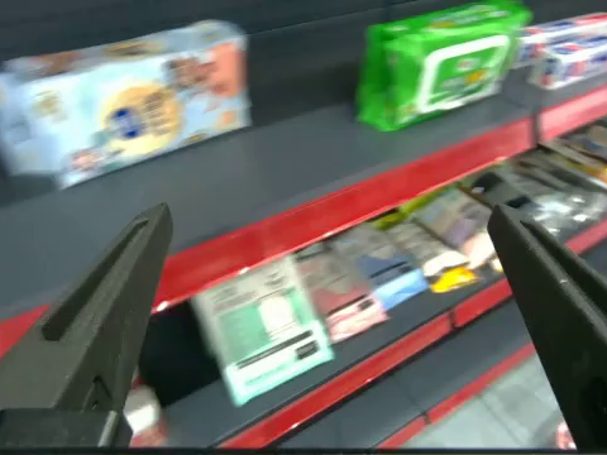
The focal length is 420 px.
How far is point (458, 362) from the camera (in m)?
1.123
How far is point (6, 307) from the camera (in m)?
0.322
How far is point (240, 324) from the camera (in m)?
0.686
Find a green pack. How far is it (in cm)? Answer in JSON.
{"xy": [441, 52], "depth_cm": 42.9}
